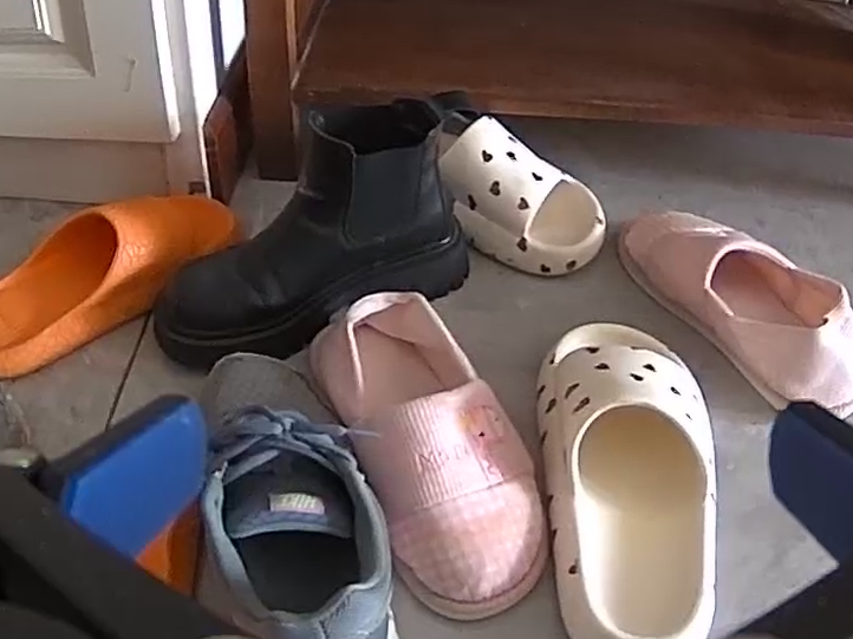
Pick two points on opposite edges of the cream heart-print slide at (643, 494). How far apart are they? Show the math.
Actual size ≈ 10.1 cm
Edges: (546, 504), (716, 487)
Size in pixels = √((716 - 546)² + (504 - 487)²) = 171 px
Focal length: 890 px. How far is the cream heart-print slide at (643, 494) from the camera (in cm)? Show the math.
Distance = focal length × actual size / size in pixels = 890 × 10.1 / 171 = 52.6 cm
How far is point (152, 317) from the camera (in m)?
0.601
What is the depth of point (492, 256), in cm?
71.7
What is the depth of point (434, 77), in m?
0.762
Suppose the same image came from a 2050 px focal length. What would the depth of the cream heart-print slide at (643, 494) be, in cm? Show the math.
Distance = focal length × actual size / size in pixels = 2050 × 10.1 / 171 = 121.1 cm
